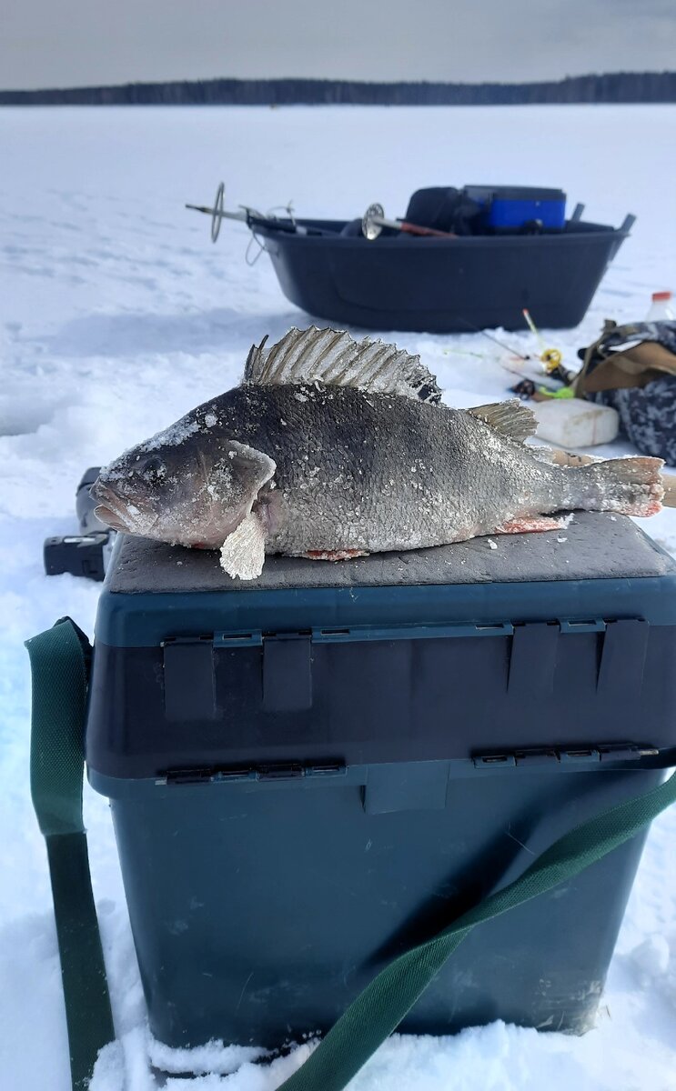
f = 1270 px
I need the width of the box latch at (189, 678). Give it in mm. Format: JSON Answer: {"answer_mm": 33}
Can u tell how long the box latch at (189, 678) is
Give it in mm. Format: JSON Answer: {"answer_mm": 55}
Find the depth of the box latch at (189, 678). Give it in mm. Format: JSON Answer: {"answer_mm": 843}
